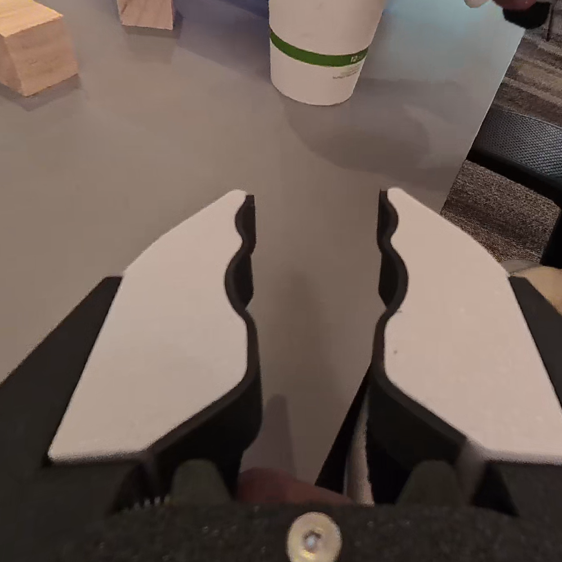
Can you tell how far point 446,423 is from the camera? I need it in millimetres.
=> 66
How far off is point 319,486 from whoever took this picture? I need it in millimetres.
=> 172
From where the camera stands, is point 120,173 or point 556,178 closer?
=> point 120,173
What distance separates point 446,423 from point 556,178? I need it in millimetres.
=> 367
